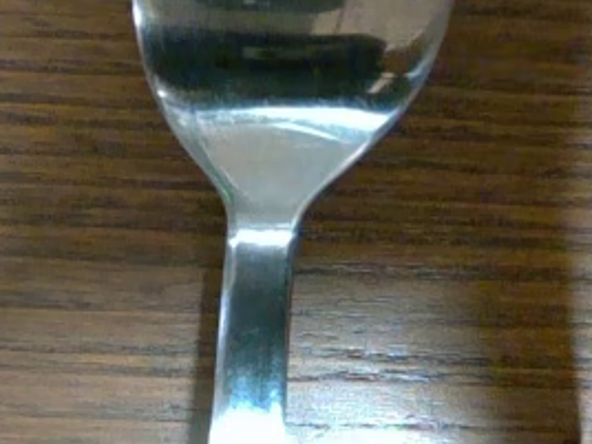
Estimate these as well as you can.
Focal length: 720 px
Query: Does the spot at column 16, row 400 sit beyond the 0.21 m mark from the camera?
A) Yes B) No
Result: B)
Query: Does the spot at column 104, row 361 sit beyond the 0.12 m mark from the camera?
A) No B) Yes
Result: A)
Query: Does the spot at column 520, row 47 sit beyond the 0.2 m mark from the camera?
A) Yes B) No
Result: B)
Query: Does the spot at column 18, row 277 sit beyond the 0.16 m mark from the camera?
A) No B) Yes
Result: A)
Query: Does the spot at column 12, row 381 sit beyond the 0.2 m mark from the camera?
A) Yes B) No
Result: B)
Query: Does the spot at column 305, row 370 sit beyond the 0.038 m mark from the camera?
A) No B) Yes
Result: B)
